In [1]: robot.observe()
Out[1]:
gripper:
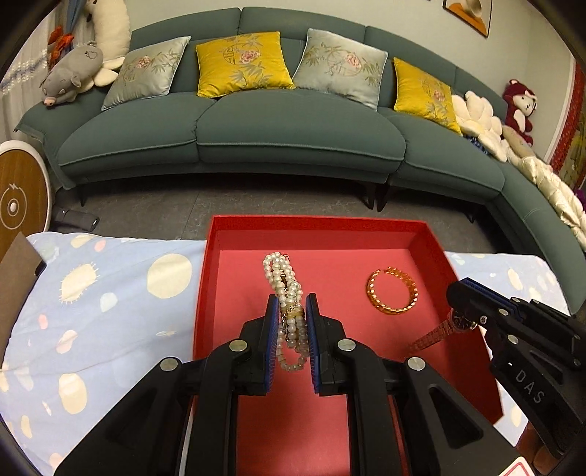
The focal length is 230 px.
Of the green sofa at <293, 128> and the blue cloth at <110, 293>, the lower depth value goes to the blue cloth.
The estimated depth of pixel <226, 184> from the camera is 954 mm.
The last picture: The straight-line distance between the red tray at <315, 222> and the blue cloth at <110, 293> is 230 mm.
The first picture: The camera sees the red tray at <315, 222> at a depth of 221 mm.
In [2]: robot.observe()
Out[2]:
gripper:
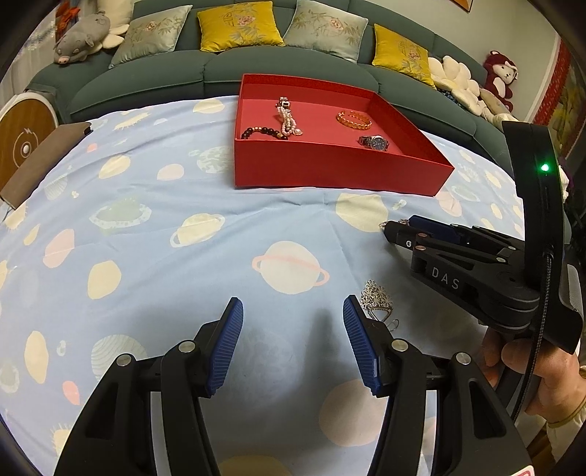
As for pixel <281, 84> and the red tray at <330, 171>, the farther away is pixel <281, 84>.
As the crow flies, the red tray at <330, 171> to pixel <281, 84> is 236 mm.
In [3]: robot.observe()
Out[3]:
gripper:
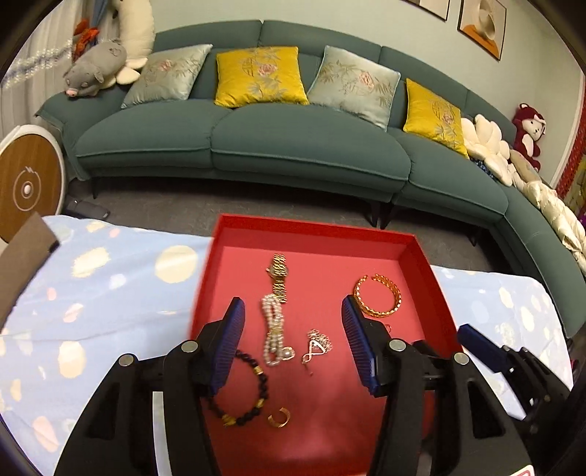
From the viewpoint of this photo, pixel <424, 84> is 939 mm away.
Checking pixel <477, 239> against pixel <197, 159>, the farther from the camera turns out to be pixel <477, 239>.
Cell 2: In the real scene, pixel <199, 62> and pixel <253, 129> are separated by 744 mm, point to point.
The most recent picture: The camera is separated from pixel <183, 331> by 184 mm.
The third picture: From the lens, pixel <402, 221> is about 1052 mm away.
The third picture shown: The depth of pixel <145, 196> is 902 mm.
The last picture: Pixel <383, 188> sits 763 mm from the camera.
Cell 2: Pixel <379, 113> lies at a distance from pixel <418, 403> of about 412 mm.
